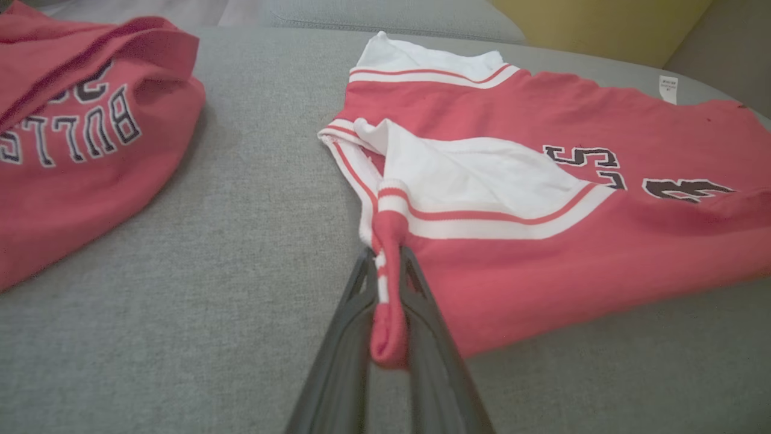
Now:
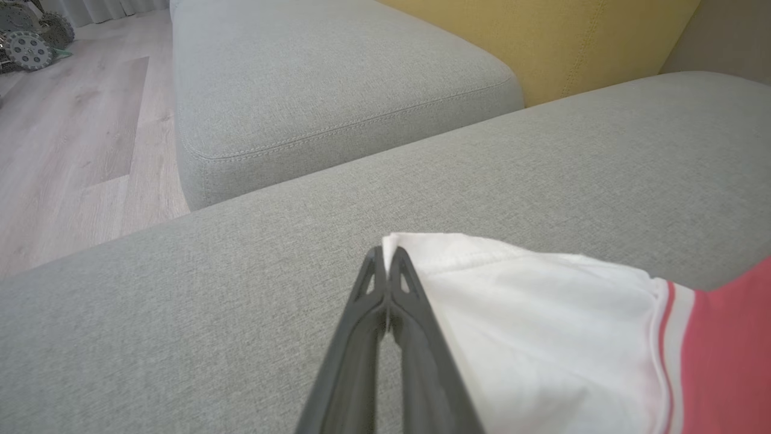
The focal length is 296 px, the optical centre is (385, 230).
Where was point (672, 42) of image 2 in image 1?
[666, 53]
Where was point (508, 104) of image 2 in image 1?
hidden
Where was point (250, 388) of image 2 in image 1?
[292, 57]
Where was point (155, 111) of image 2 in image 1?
[230, 24]
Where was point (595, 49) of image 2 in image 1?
[591, 32]
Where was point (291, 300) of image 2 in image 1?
[322, 45]
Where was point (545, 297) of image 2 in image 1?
[452, 60]
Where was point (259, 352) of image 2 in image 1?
[299, 52]
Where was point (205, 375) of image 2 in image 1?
[270, 51]
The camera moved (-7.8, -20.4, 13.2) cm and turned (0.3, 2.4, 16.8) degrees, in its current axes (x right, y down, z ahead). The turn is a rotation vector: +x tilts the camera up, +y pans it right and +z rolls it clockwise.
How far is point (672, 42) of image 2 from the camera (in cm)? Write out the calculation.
Match in image 1: (666, 53)
Lens distortion: too large to triangulate
Estimated depth ≈ 52.3 cm
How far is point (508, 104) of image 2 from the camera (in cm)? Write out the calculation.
Match in image 1: hidden, so can't triangulate
Estimated depth ≈ 49.4 cm
